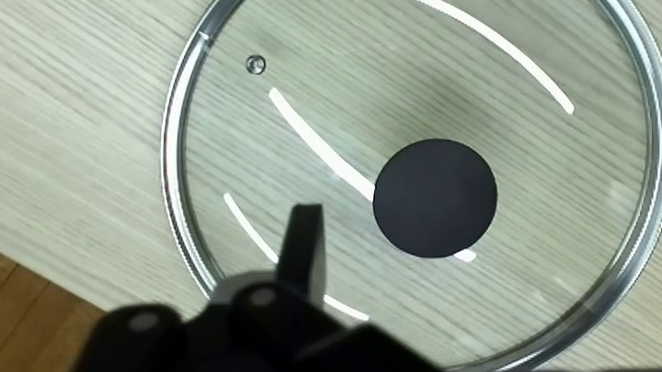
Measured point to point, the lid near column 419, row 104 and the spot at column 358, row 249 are 4 inches apart.
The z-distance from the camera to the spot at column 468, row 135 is 15 inches.
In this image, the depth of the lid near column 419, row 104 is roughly 15 inches.
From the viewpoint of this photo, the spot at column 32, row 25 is 14 inches away.
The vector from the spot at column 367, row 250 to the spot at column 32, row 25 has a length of 9 inches.
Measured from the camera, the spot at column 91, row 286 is 16 inches away.
